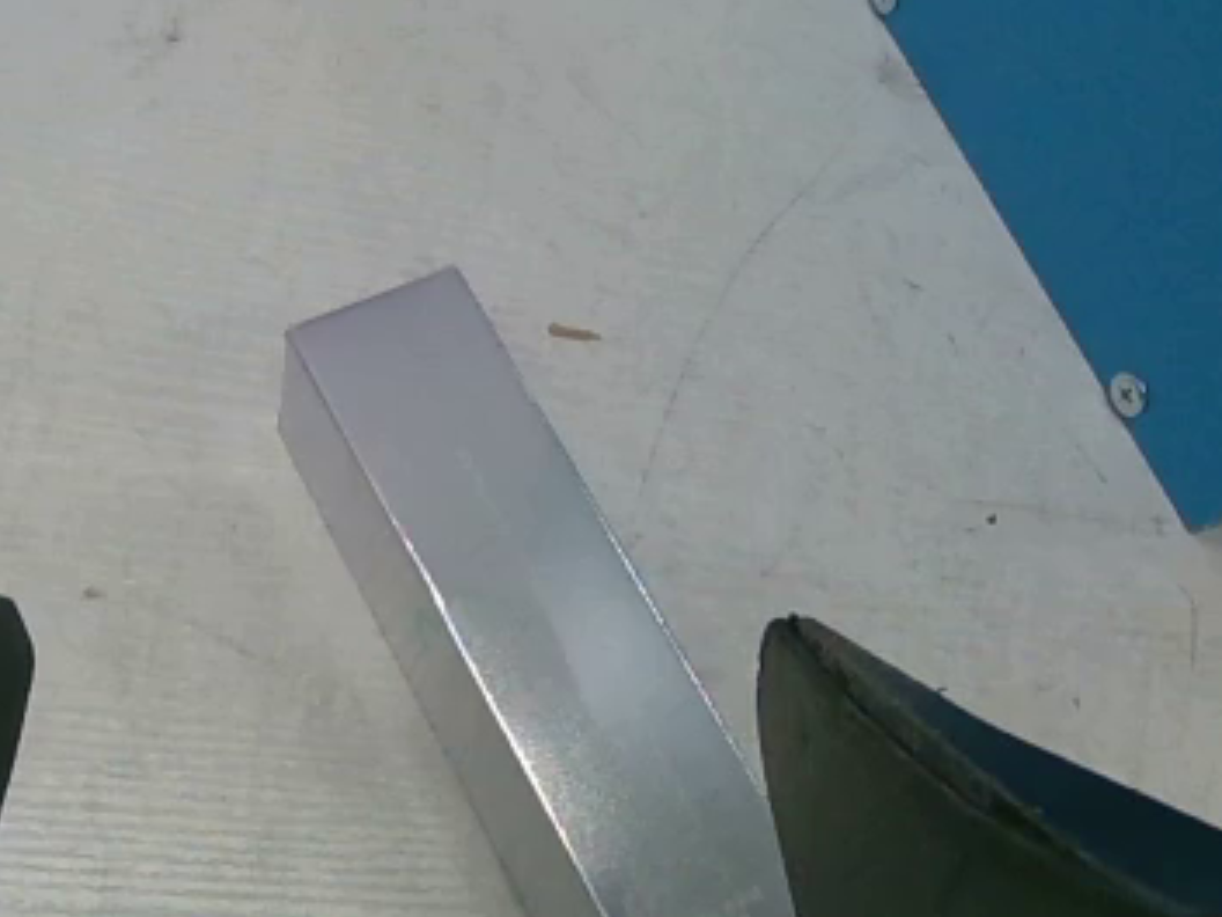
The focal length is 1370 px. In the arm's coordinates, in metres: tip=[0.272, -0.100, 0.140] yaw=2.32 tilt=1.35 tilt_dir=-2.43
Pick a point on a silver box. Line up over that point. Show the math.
Silver box: at (616, 797)
Where the gripper would land: (305, 862)
Gap right in the image ~ 0.049 m
Gap up in the image ~ 0.005 m
Image right, in the arm's axes = (cos(yaw), sin(yaw)) = (cos(2.32), sin(2.32)) = (-0.681, 0.732)
Image up, in the arm's axes = (-sin(yaw), cos(yaw)) = (-0.732, -0.681)
Move = gap right * image right + gap up * image up = 0.049 * (-0.681, 0.732) + 0.005 * (-0.732, -0.681) = (-0.037, 0.032) m
Target = tip + move = (0.272, -0.100) + (-0.037, 0.032) = (0.235, -0.068) m
Length of the move = sqrt((-0.037)**2 + 0.032**2) = 0.049 m
Already lined up (within 0.02 m)? 0.049 >= 0.02, so no
